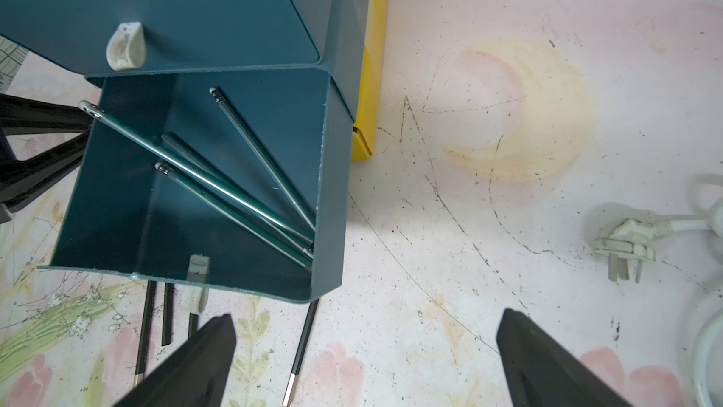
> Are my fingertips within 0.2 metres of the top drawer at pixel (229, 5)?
Yes
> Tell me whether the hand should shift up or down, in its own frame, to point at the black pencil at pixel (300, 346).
Down
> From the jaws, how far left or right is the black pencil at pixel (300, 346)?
Left: 5.9 centimetres
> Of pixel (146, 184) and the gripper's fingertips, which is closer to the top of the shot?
Pixel (146, 184)
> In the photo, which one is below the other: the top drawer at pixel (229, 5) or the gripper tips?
The gripper tips
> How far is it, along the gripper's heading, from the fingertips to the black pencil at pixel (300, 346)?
10.2 centimetres
